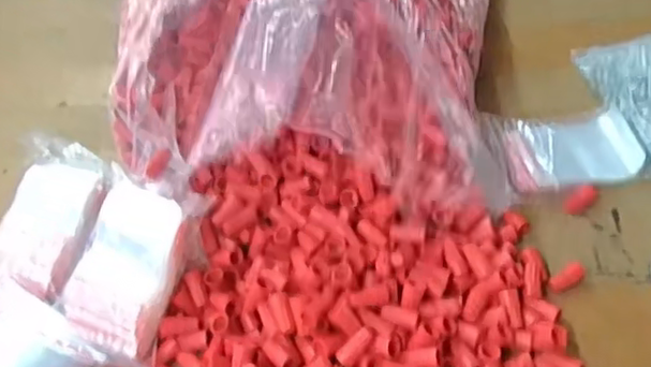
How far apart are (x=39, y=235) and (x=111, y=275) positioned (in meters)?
0.081

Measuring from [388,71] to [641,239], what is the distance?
7.89 inches

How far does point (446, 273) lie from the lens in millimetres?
422

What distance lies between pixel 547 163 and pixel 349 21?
0.170 metres

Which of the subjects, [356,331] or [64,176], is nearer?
[356,331]

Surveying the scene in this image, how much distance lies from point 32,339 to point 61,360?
0.022 m

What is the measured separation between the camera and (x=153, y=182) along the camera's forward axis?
1.462ft

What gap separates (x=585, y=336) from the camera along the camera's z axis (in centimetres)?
41.8

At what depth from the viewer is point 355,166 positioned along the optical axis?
463mm

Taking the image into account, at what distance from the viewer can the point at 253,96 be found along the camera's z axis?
0.476 metres

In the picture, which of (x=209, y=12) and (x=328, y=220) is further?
(x=209, y=12)

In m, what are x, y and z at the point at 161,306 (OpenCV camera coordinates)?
(-0.096, 0.071, 0.426)

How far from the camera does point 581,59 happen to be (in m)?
0.538

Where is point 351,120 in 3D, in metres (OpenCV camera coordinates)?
(0.018, -0.043, 0.484)

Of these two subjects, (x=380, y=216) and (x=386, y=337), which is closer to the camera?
(x=386, y=337)

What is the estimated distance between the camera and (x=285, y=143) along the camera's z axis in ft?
1.548

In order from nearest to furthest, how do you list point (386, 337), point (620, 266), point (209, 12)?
point (386, 337) → point (620, 266) → point (209, 12)

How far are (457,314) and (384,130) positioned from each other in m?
0.136

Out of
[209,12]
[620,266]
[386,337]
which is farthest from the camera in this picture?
[209,12]

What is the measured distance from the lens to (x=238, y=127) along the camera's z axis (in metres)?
0.465

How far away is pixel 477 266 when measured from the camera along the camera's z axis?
0.428 meters

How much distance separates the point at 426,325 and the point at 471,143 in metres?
0.133

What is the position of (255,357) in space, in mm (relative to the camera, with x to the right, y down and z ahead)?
(-38, 95, 400)
